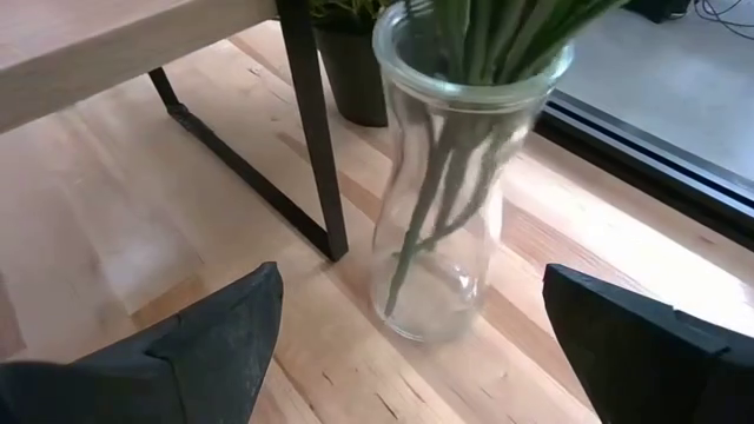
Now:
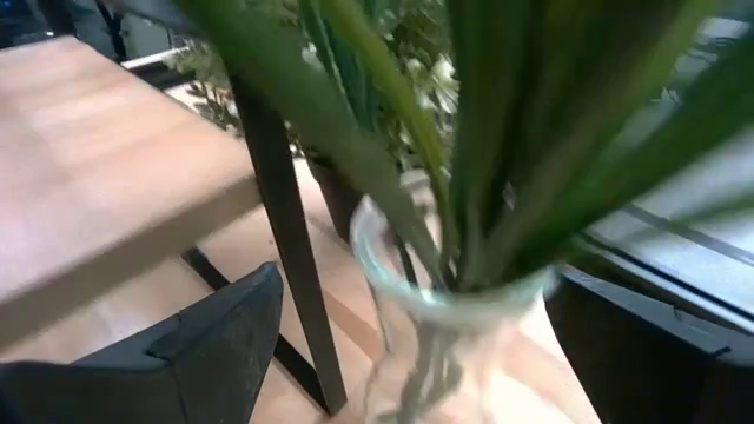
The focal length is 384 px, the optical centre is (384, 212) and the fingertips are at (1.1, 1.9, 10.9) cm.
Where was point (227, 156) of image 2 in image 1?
out of view
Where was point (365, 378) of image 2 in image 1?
[368, 236]
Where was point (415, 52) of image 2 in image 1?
out of view
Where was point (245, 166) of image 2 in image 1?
out of view
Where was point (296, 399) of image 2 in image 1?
[302, 249]
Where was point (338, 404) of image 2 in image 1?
[341, 253]
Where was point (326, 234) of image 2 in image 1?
[331, 114]
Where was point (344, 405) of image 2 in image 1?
[345, 254]
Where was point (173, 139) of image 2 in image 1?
out of view
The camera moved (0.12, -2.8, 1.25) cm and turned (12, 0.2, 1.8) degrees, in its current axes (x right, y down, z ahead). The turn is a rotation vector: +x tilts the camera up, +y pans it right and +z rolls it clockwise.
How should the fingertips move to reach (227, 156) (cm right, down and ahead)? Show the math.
Same point in image 1: out of view, so can't triangulate
Estimated depth ≈ 10.4 cm
Right of the camera = (x - centre x) × depth / focal length = (227 - 384) × 10.4 / 384 = -4.3 cm
Down from the camera = (y - centre y) × depth / focal length = (156 - 212) × 10.4 / 384 = -1.5 cm
From the fingertips = (right, down, depth) - fingertips = (-4.3, -1.5, 10.4) - (1.1, 1.9, 10.9) = (-5.4, -3.4, -0.5) cm
Is that point where the fingertips would close? no
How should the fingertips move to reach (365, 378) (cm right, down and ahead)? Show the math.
Same point in image 1: (368, 236)
Lens distortion: small
Without the rotation = (368, 236) rotated by (-12, -0.2, -1.8) degrees = (368, 320)
Disparity in y = 320 - 378 = -58 px
Pixels from centre = 320 - 212 = 108 px
Depth = (focal length × move down - pixels from centre × move ahead) / disparity = (384 × (-2.8) - 108 × 1.25) / (-58) = (-1075.2 - 135) / (-58) = -1210.2 / (-58) = 20.9 cm
Right of the camera = (x - centre x) × depth / focal length = (365 - 384) × 20.9 / 384 = -1.0 cm
Down from the camera = (y - centre y) × depth / focal length = (378 - 212) × 20.9 / 384 = 9.0 cm
From the fingertips = (right, down, depth) - fingertips = (-1.0, 9.0, 20.9) - (1.1, 1.9, 10.9) = (-2.1, 7.1, 10.0) cm
Is that point where the fingertips would close? no
